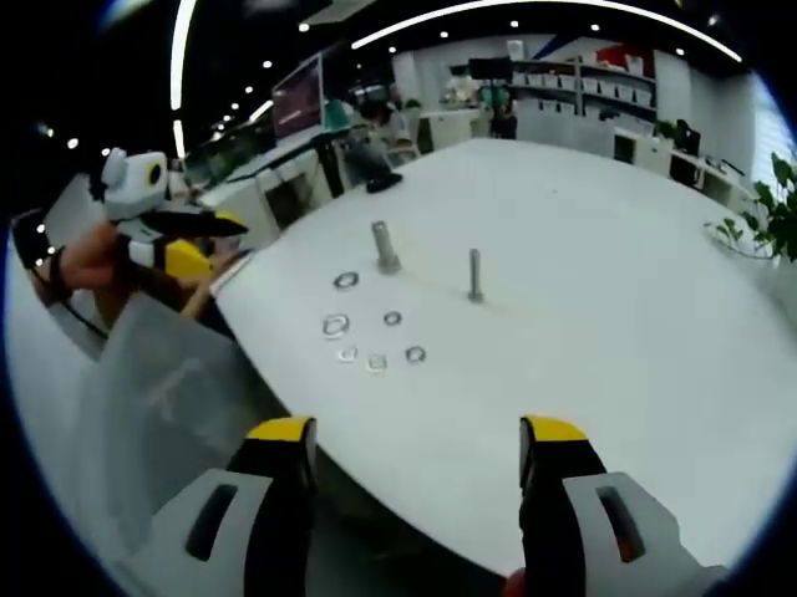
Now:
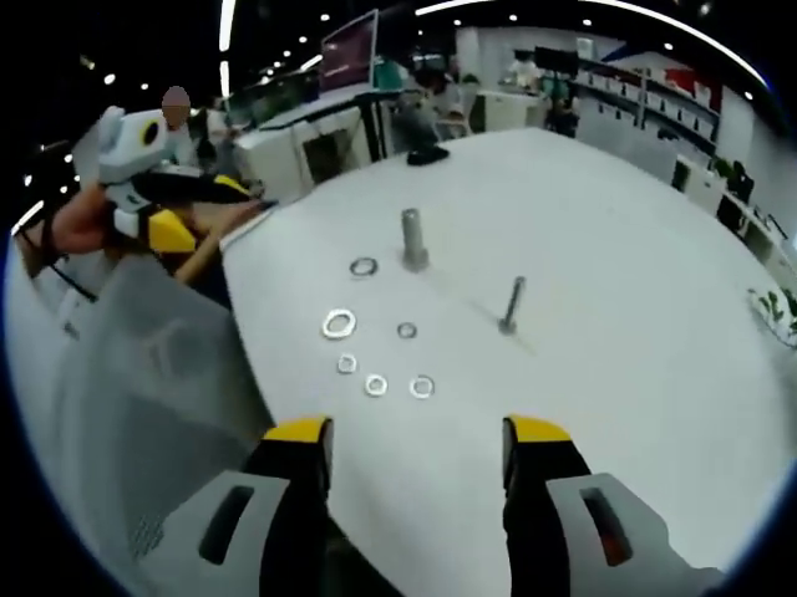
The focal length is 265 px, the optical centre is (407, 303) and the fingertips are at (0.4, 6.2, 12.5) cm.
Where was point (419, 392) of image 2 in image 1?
[413, 360]
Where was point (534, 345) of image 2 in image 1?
[503, 306]
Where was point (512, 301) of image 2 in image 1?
[473, 272]
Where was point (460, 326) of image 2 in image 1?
[436, 306]
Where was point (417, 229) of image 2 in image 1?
[387, 238]
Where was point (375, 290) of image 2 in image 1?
[360, 295]
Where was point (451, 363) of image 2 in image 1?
[435, 334]
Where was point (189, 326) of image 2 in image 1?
[200, 354]
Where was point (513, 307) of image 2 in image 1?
[476, 278]
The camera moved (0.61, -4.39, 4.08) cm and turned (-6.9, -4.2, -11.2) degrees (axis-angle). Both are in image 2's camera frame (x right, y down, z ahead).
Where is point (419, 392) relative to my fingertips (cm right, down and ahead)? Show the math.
In image 1: (413, 360)
Lens distortion: small
With the camera's turn undone = (413, 360) rotated by (6.9, 4.2, 11.2) degrees = (424, 330)
Parallax in y = 330 - 392 = -62 px
Pixels from centre = 330 - 303 = 27 px
Depth = (focal length * move down - pixels from centre * move ahead) / parallax = (265 * (-4.39) - 27 * 4.08) / (-62) = (-1163.35 - 110.16) / (-62) = -1273.51 / (-62) = 20.5 cm
Right of the camera: about 1.0 cm
Down from the camera: about 7.2 cm
Offset = (right, down, depth) - fingertips = (1.0, 7.2, 20.5) - (0.4, 6.2, 12.5) = (0.6, 1.0, 8.0) cm
Between the fingers? no
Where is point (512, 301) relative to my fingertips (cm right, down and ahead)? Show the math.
In image 1: (473, 272)
Lens distortion: small
With the camera's turn undone = (473, 272) rotated by (6.9, 4.2, 11.2) degrees = (504, 254)
Parallax in y = 254 - 301 = -47 px
Pixels from centre = 254 - 303 = -49 px
Depth = (focal length * move down - pixels from centre * move ahead) / parallax = (265 * (-4.39) - (-49) * 4.08) / (-47) = (-1163.35 - (-199.92)) / (-47) = -963.43 / (-47) = 20.5 cm
Right of the camera: about 8.5 cm
Down from the camera: about -0.2 cm
Offset = (right, down, depth) - fingertips = (8.5, -0.2, 20.5) - (0.4, 6.2, 12.5) = (8.1, -6.4, 8.0) cm
Between the fingers? no
